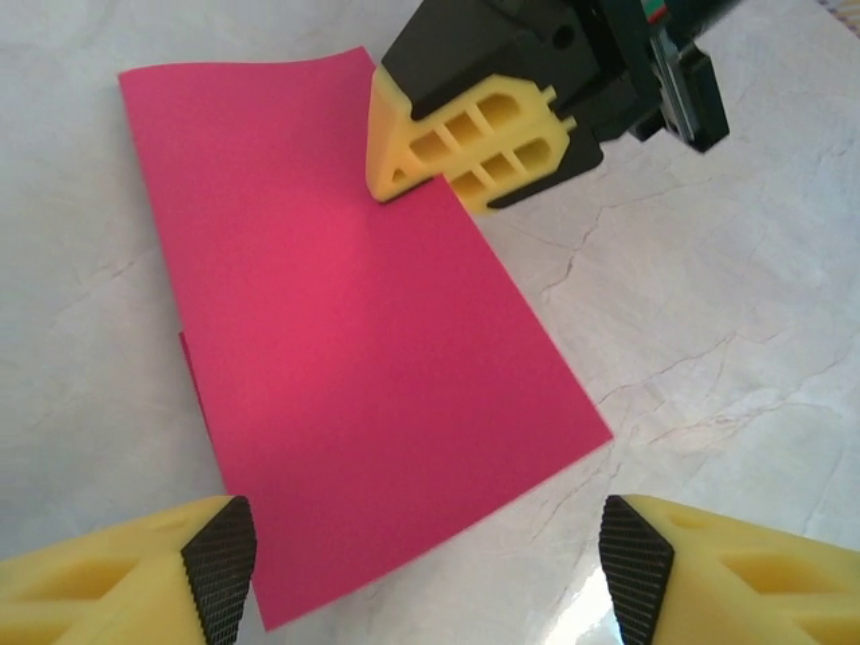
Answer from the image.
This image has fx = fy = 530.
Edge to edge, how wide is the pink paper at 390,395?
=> about 9.6 cm
